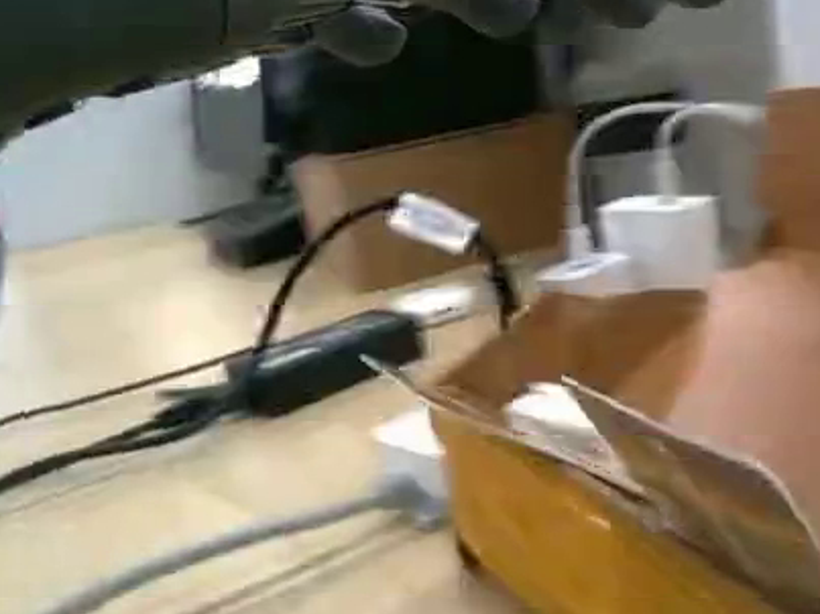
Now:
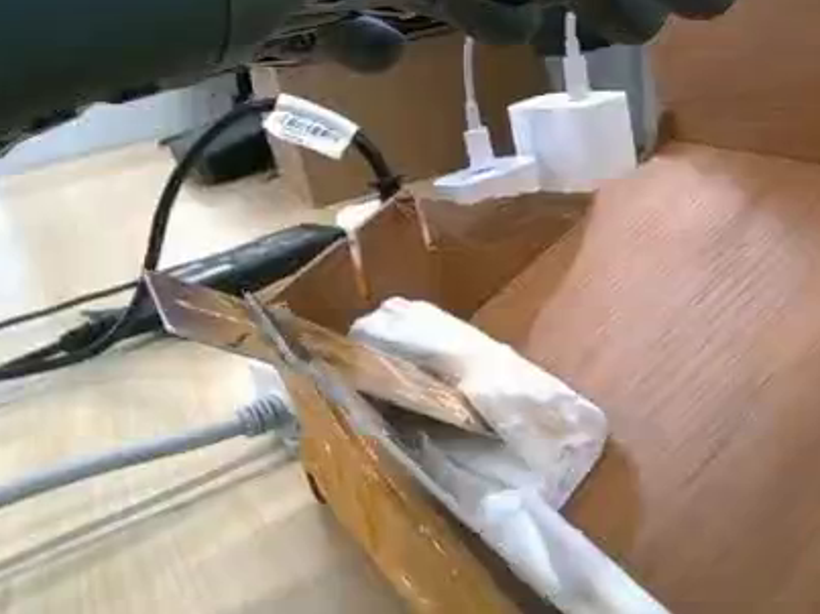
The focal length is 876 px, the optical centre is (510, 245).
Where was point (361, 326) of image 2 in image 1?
[517, 406]
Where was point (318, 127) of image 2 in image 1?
[438, 223]
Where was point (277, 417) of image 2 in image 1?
[407, 493]
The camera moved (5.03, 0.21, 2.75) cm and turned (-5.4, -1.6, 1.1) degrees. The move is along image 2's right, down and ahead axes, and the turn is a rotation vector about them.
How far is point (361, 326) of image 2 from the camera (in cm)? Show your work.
Same point in image 1: (517, 406)
Lens distortion: small
Without the rotation = (517, 406) rotated by (5.4, 1.6, -1.1) degrees = (544, 322)
Shift in x = 544 − 361 = 183 px
Pixels from centre = 544 − 510 = 34 px
Depth = (focal length × move right − pixels from centre × move ahead) ÷ shift = (876 × 5.03 − 34 × 2.75) ÷ 183 = (4406.28 − 93.5) ÷ 183 = 4312.78 ÷ 183 = 23.6 cm
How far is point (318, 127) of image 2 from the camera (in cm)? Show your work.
Same point in image 1: (438, 223)
Lens distortion: small
Without the rotation = (438, 223) rotated by (5.4, 1.6, -1.1) degrees = (461, 141)
Shift in x = 461 − 318 = 143 px
Pixels from centre = 461 − 510 = -49 px
Depth = (focal length × move right − pixels from centre × move ahead) ÷ shift = (876 × 5.03 − (-49) × 2.75) ÷ 143 = (4406.28 − (-134.75)) ÷ 143 = 4541.03 ÷ 143 = 31.8 cm
